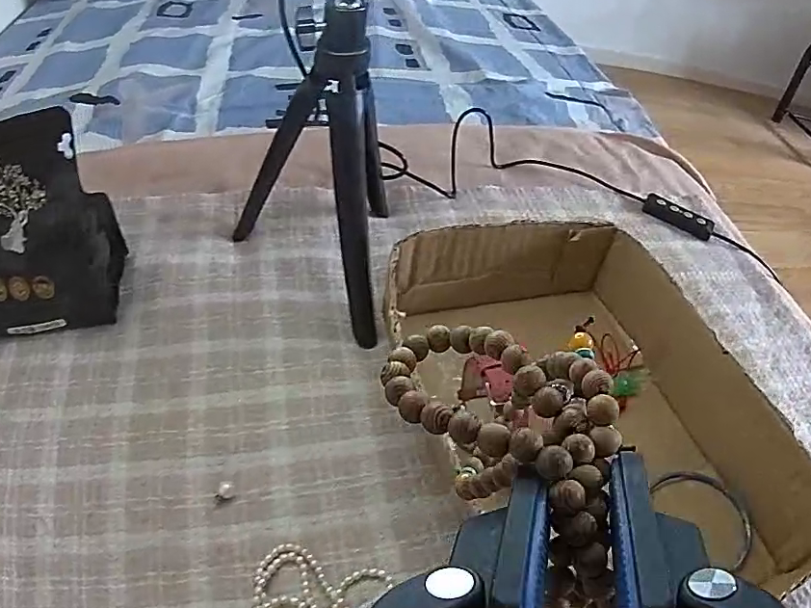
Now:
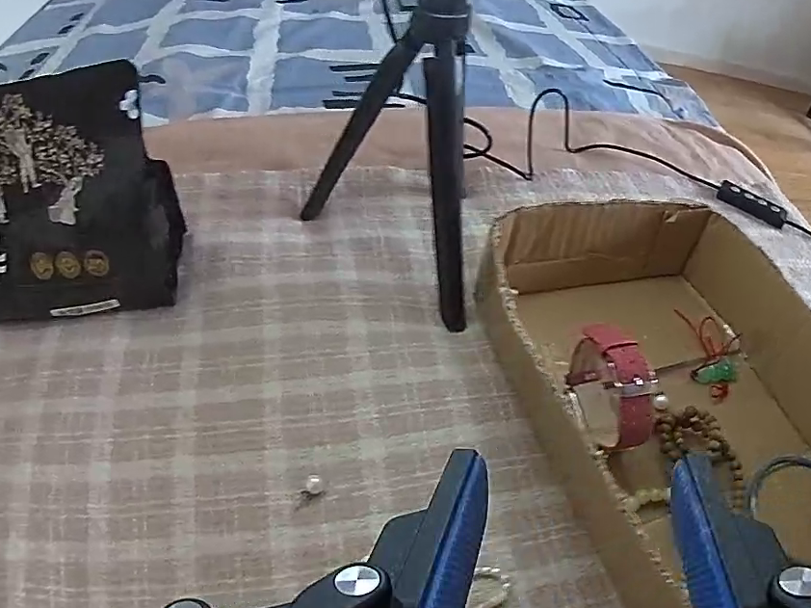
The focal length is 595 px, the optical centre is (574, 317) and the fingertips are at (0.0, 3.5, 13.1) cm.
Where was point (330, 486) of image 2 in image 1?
[241, 490]
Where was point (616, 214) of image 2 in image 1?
[518, 234]
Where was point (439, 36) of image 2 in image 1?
[340, 72]
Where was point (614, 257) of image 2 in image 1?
[520, 275]
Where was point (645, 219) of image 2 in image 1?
[549, 238]
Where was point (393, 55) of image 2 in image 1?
[302, 89]
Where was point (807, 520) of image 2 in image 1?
[711, 529]
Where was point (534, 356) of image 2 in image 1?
[427, 373]
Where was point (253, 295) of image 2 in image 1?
[185, 313]
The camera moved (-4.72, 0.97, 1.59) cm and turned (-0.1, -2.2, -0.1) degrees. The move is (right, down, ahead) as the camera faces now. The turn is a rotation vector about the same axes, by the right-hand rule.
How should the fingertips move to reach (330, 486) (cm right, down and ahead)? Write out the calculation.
Match in image 1: (241, 490)
Lens distortion: too large to triangulate
Estimated depth ≈ 24.9 cm
Right of the camera ≈ -11.2 cm
Down from the camera ≈ 7.8 cm
From the fingertips = (right, down, depth) - fingertips = (-11.2, 7.8, 24.9) - (0.0, 3.5, 13.1) = (-11.2, 4.3, 11.8) cm
Between the fingers? no
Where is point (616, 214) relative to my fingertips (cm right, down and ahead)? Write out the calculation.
Match in image 1: (518, 234)
Lens distortion: small
Corrected for the turn = (518, 234) rotated by (0.1, 2.2, 0.1) degrees = (541, 233)
Parallax in x = 541 - 616 = -75 px
Pixels from centre = 541 - 574 = -33 px
Depth = (focal length × move right - pixels from centre × move ahead) / parallax = (595 × (-4.72) - (-33) × 1.59) / (-75) = (-2808.4 - (-52.47)) / (-75) = -2755.93 / (-75) = 36.7 cm
Right of the camera = (x - centre x) × depth / focal length = (616 - 574) × 36.7 / 595 = 2.6 cm
Down from the camera = (y - centre y) × depth / focal length = (214 - 317) × 36.7 / 595 = -6.4 cm
From the fingertips = (right, down, depth) - fingertips = (2.6, -6.4, 36.7) - (0.0, 3.5, 13.1) = (2.6, -9.9, 23.6) cm
Between the fingers? no
